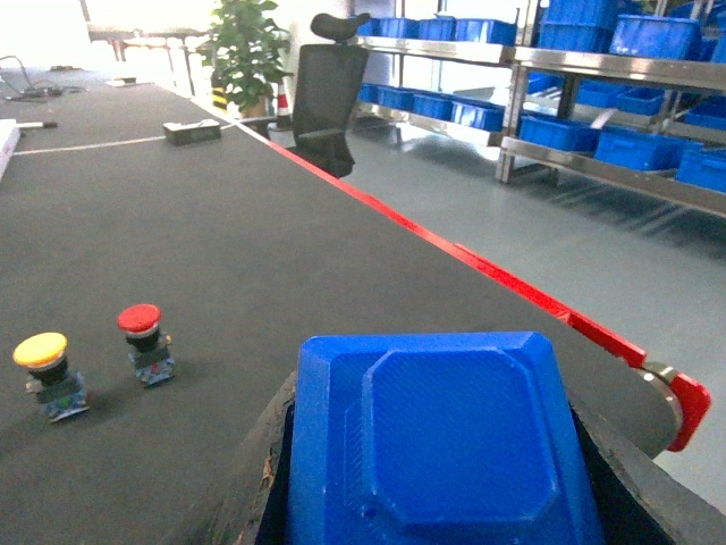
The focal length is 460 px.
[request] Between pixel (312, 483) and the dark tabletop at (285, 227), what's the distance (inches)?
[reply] 30.2 in.
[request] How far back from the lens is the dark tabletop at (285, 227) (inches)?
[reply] 31.8 in.
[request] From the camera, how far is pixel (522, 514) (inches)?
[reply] 2.5 in.
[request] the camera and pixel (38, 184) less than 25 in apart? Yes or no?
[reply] No.
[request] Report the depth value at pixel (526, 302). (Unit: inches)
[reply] 23.8 in.
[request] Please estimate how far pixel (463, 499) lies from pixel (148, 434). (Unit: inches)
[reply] 16.6 in.
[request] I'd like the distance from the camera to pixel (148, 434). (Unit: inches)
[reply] 16.2 in.
